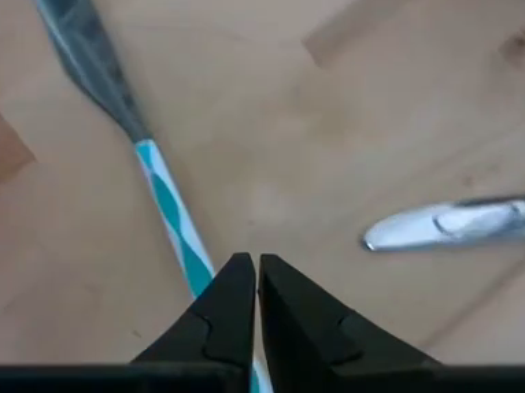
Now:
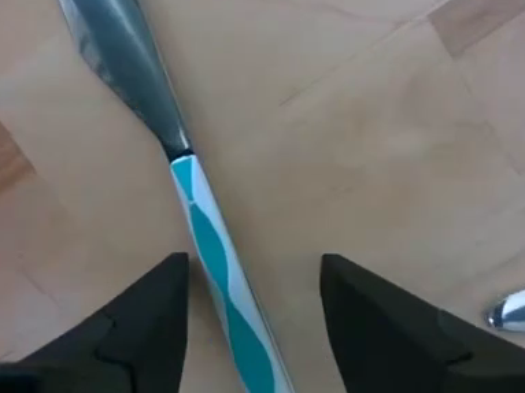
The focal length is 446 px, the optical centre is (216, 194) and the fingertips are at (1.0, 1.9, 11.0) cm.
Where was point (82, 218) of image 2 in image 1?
[72, 192]
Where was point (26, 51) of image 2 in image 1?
[27, 74]
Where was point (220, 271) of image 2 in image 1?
[174, 219]
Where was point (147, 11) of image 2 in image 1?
[113, 43]
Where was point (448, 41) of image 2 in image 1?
[317, 57]
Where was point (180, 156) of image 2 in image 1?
[141, 140]
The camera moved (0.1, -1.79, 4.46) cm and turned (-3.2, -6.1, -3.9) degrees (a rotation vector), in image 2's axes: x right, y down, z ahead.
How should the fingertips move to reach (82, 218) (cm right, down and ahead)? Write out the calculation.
Match in image 1: (72, 192)
Lens distortion: small
Without the rotation = (72, 192) rotated by (3.2, 6.1, 3.9) degrees = (124, 159)
Disparity in y = 159 - 218 = -59 px
Pixels from centre = 159 - 194 = -35 px
Depth = (focal length · move down - pixels from centre · move ahead) / disparity = (446 · (-1.79) - (-35) · 4.46) / (-59) = (-798.34 - (-156.1)) / (-59) = -642.24 / (-59) = 10.9 cm
Right of the camera = (x - centre x) · depth / focal length = (82 - 216) · 10.9 / 446 = -3.3 cm
Down from the camera = (y - centre y) · depth / focal length = (218 - 194) · 10.9 / 446 = 0.6 cm
From the fingertips = (right, down, depth) - fingertips = (-3.3, 0.6, 10.9) - (1.0, 1.9, 11.0) = (-4.3, -1.3, -0.1) cm
Between the fingers? maybe
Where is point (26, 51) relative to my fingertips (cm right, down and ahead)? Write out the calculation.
Match in image 1: (27, 74)
Lens distortion: small
Without the rotation = (27, 74) rotated by (3.2, 6.1, 3.9) degrees = (87, 41)
Disparity in x = 87 - 26 = 61 px
Pixels from centre = 87 - 216 = -129 px
Depth = (focal length · move right - pixels from centre · move ahead) / disparity = (446 · 0.1 - (-129) · 4.46) / 61 = (44.6 - (-575.34)) / 61 = 619.94 / 61 = 10.2 cm
Right of the camera = (x - centre x) · depth / focal length = (26 - 216) · 10.2 / 446 = -4.3 cm
Down from the camera = (y - centre y) · depth / focal length = (51 - 194) · 10.2 / 446 = -3.3 cm
From the fingertips = (right, down, depth) - fingertips = (-4.3, -3.3, 10.2) - (1.0, 1.9, 11.0) = (-5.3, -5.2, -0.8) cm
Between the fingers? no
